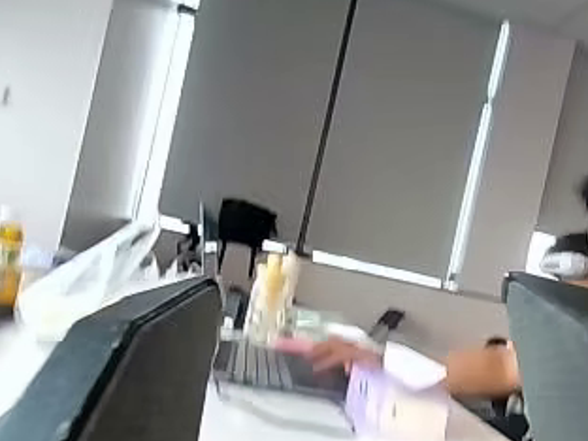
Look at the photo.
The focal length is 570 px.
Between the spot at pixel (187, 413) and the spot at pixel (104, 436), the one more in the foreground is the spot at pixel (104, 436).
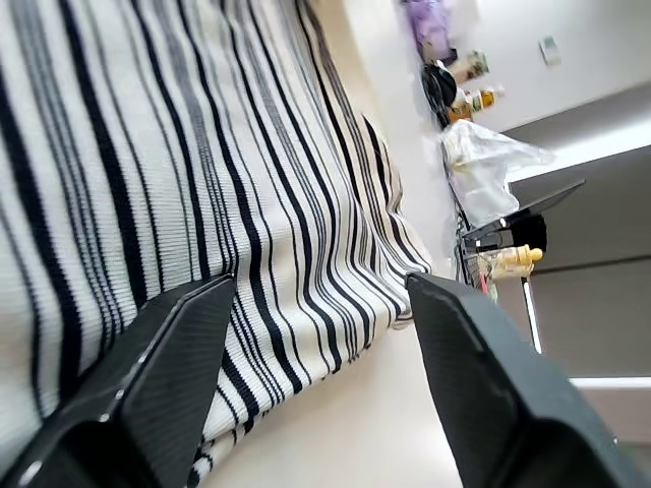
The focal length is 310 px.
Between the spot at pixel (309, 223) and the spot at pixel (203, 285), the one more in the foreground is the spot at pixel (203, 285).
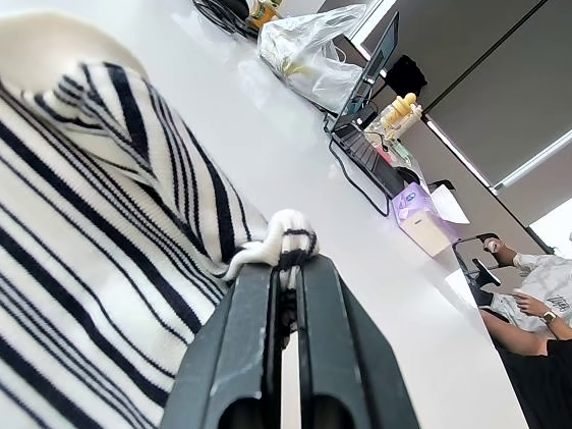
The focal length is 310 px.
Between the spot at pixel (462, 298) and the spot at pixel (359, 165), the one more in the foreground is the spot at pixel (462, 298).
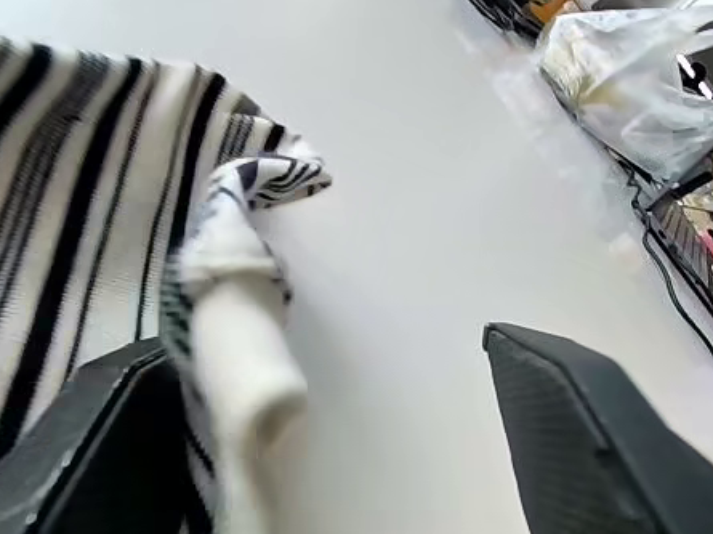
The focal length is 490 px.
Between the spot at pixel (128, 231) and the spot at pixel (233, 230), the one more in the foreground is the spot at pixel (233, 230).
